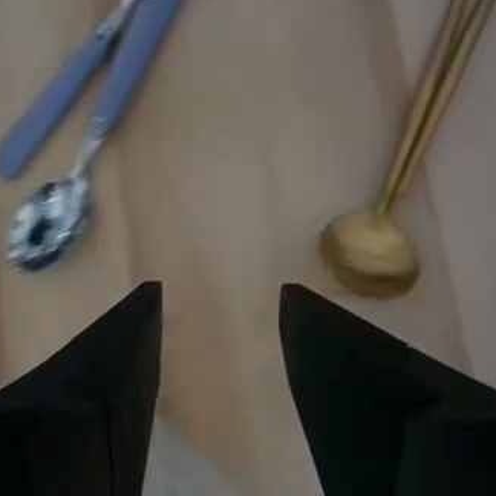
A puck slides from the lavender handle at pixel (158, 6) horizontally toward the right border of the image. Will it go over the image's central vertical line?
yes
Is it false that the lavender handle sits left of the photo's centre?
no
